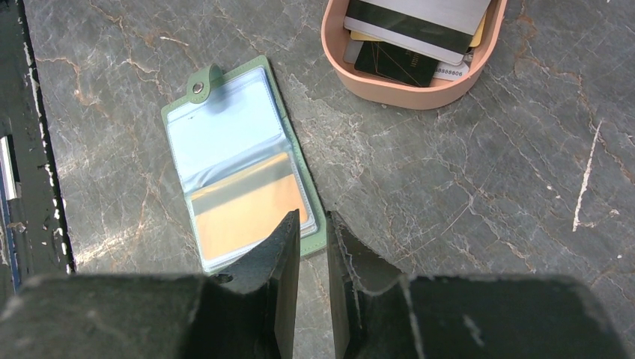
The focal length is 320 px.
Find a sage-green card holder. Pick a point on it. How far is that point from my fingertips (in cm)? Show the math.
Where the fingertips would meet: pixel (312, 217), depth ~ 15.0 cm
Sage-green card holder: pixel (245, 179), depth ~ 24.1 cm
Ahead = object depth - fingertip depth = 24.1 - 15.0 = 9.1 cm
Right of the fingertips ~ -5.0 cm
Down from the fingertips ~ -1.7 cm
Total distance = sqrt(ahead**2 + right**2 + down**2) = sqrt(9.1**2 + (-5.0)**2 + (-1.7)**2) = 10.5 cm
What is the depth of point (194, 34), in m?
0.28
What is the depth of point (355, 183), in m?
0.23
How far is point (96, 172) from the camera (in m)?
0.29
